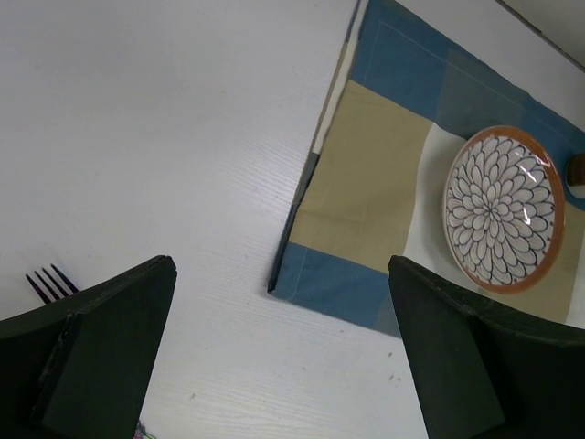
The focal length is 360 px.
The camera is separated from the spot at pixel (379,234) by 39.6 cm.
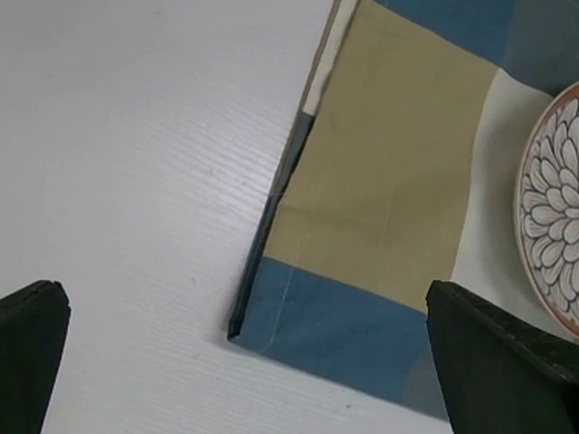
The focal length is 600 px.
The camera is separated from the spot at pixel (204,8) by 37.4 cm.
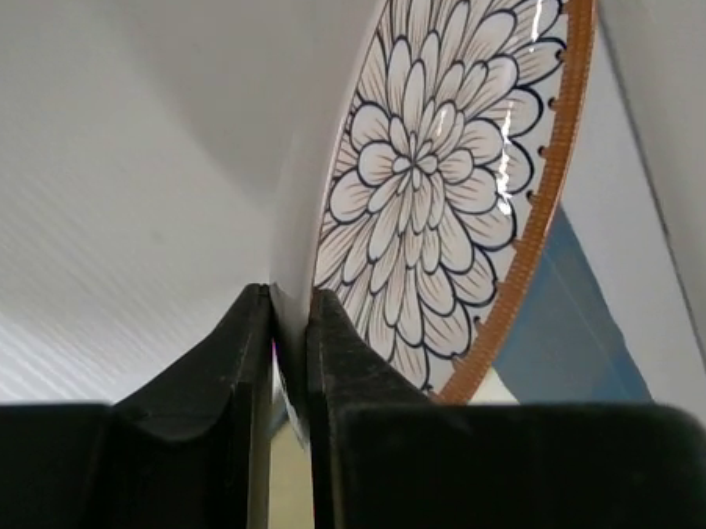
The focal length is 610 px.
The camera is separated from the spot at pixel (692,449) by 3.4 cm.
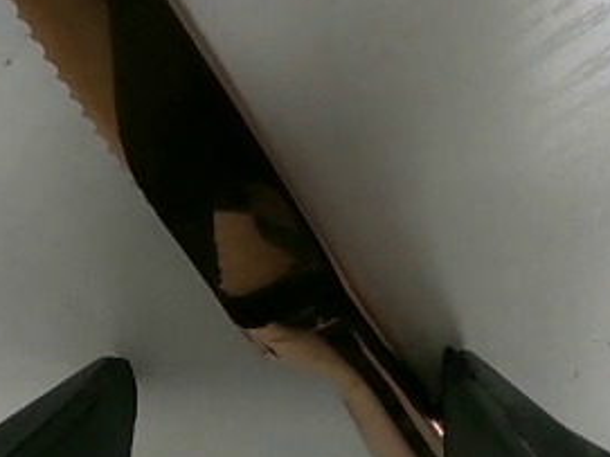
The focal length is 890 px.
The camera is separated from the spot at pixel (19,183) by 13.0 cm.
